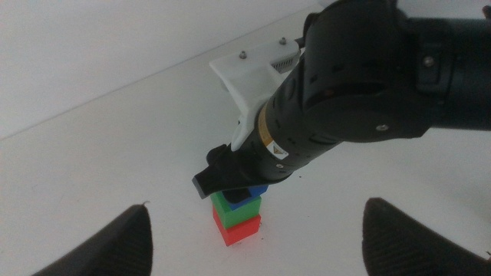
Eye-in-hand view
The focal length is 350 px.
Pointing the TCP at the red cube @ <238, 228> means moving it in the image down.
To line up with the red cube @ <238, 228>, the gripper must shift left.
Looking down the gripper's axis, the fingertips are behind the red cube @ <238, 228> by 28 centimeters.
